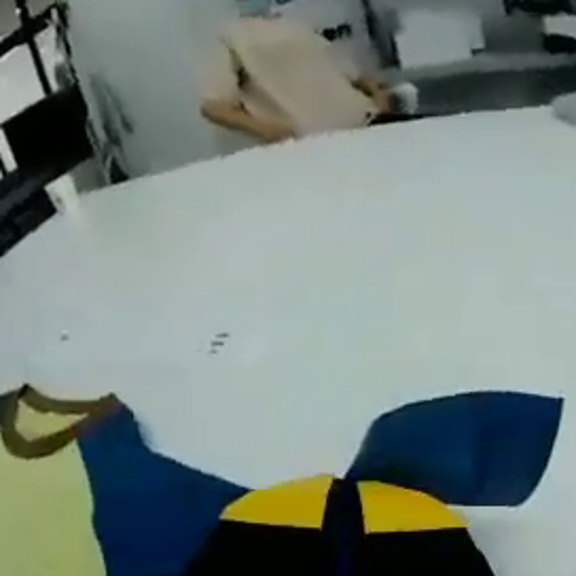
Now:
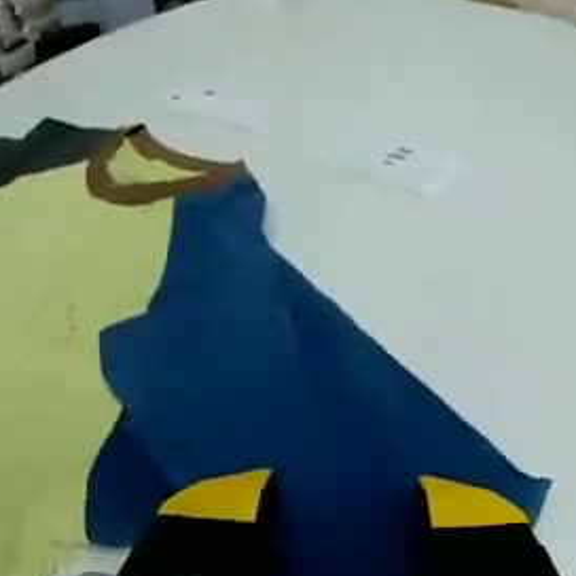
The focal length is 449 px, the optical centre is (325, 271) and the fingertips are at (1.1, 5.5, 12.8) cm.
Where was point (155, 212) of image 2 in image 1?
[67, 455]
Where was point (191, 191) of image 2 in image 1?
[86, 430]
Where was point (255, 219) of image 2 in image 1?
[138, 438]
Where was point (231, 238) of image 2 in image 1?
[127, 462]
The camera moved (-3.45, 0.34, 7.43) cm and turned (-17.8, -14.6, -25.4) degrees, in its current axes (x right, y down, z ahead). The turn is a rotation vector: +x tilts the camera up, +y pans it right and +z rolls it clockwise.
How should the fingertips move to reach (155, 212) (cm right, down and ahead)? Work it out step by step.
In image 1: (67, 455)
Lens distortion: too large to triangulate
Depth ≈ 28.1 cm
Right of the camera ≈ -11.3 cm
Down from the camera ≈ -3.9 cm
From the fingertips = (right, down, depth) - fingertips = (-11.3, -3.9, 28.1) - (1.1, 5.5, 12.8) = (-12.4, -9.4, 15.3) cm
Between the fingers? no
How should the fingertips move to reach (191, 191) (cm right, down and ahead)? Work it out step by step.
In image 1: (86, 430)
Lens distortion: too large to triangulate
Depth ≈ 29.4 cm
Right of the camera ≈ -9.2 cm
Down from the camera ≈ -5.5 cm
From the fingertips = (right, down, depth) - fingertips = (-9.2, -5.5, 29.4) - (1.1, 5.5, 12.8) = (-10.3, -11.0, 16.6) cm
Between the fingers? no
